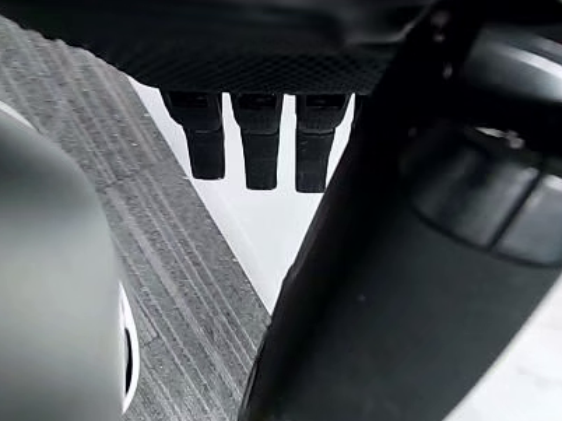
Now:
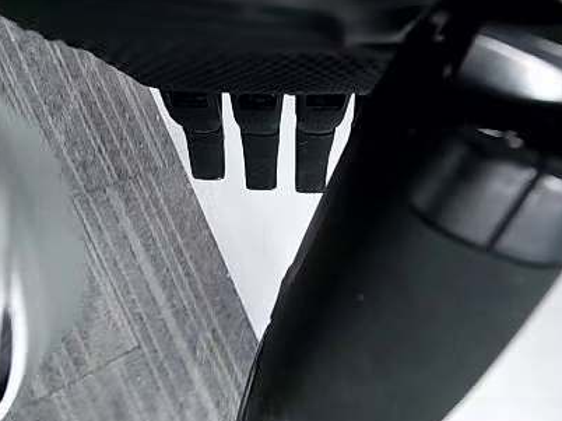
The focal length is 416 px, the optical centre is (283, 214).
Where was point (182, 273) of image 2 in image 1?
[190, 263]
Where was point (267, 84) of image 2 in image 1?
on the gripper
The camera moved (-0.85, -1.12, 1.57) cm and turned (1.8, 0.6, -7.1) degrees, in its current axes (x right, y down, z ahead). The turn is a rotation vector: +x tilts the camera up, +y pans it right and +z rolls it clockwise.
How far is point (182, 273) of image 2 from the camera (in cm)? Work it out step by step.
Same point in image 1: (190, 263)
Lens distortion: small
Corrected for the turn = (190, 263) rotated by (-1.8, -0.6, 7.1) degrees = (179, 264)
Parallax in y = 264 - 273 = -9 px, too small to triangulate
Depth by eye ≈ 58.5 cm
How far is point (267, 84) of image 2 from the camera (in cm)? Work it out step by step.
Same point in image 1: it moves with the camera, so can't triangulate
Depth by eye ≈ 8.4 cm
